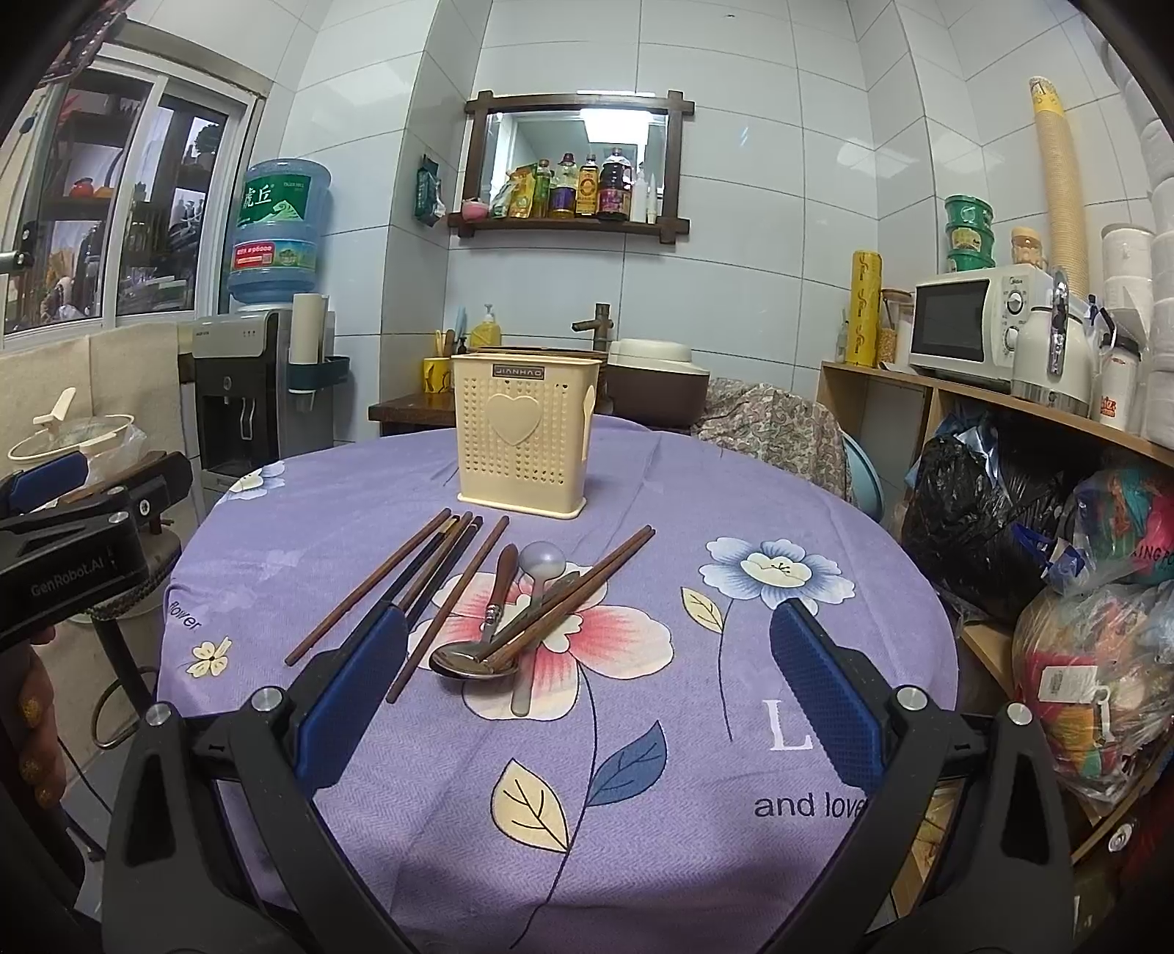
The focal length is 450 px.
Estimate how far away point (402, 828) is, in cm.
12.6
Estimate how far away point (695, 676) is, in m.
0.237
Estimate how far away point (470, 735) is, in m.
0.185
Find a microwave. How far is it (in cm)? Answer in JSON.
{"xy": [952, 316], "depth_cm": 74.2}
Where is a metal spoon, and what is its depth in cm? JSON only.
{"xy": [540, 561], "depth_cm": 34.1}
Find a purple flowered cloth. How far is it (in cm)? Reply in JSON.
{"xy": [666, 803], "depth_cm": 15.4}
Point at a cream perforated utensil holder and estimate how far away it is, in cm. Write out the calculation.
Pixel: (523, 409)
Endpoints: (456, 426), (588, 440)
Span in pixels = sqrt((588 - 456)^2 + (440 - 426)^2) = 133 px
Physical span ≈ 13.5 cm
Depth = focal length * physical span / span in pixels = 450 * 13.5 / 133 = 45.7 cm
